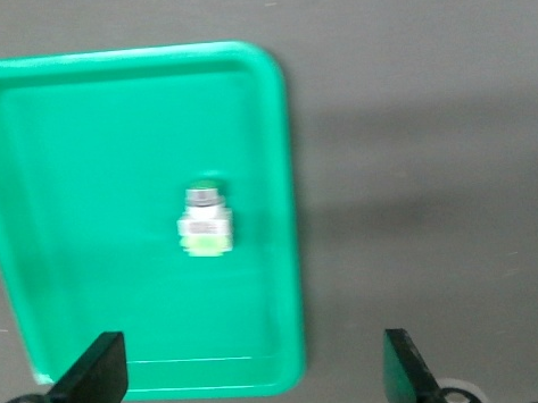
the green tray at (84, 145) forward distance from tips along the gripper's axis:
23 cm
lateral correction for the green tray at (84, 145):
Left
in-hand camera vertical offset from the tool axis to the green tray at (84, 145):
Up: 8 cm
